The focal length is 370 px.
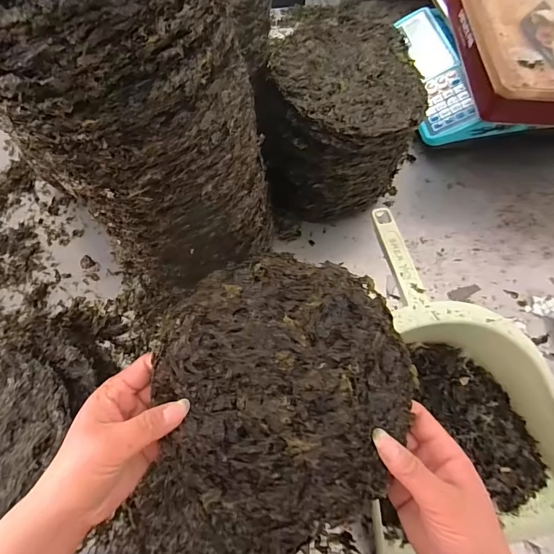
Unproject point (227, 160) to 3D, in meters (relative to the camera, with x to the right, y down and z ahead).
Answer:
(-0.045, -0.102, 0.306)

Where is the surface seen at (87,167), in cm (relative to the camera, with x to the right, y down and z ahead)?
(-14.1, -8.1, 25.0)

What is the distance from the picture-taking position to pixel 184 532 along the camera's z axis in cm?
35.1

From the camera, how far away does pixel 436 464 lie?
1.075 feet

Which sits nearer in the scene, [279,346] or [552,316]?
[279,346]

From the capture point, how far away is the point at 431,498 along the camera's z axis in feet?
0.994

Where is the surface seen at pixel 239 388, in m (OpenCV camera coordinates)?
(-0.031, 0.081, 0.291)

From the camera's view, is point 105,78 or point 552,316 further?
point 552,316

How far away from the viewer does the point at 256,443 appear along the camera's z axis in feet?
0.961

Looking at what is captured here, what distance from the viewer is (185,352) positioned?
28.0cm

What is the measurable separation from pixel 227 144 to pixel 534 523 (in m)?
0.489

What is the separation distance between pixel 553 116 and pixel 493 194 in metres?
0.133

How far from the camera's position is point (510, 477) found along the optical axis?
1.514ft

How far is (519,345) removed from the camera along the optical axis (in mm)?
446

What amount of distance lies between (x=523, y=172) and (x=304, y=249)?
1.402 ft

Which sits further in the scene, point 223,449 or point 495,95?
point 495,95

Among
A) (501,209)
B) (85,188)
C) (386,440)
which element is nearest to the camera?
(85,188)

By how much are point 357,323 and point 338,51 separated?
388 mm

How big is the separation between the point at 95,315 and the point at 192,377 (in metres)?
0.290

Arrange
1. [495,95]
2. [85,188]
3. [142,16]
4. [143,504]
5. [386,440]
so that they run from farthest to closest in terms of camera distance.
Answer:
[495,95] → [143,504] → [386,440] → [85,188] → [142,16]

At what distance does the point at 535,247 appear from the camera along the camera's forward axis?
2.019ft

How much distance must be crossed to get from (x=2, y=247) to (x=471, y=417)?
2.197 feet

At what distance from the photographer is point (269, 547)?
35.6 cm
